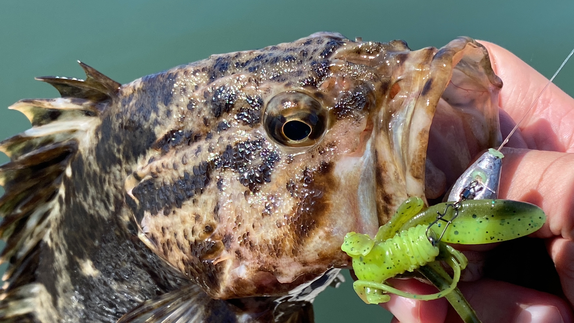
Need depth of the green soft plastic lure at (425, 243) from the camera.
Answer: about 18 cm
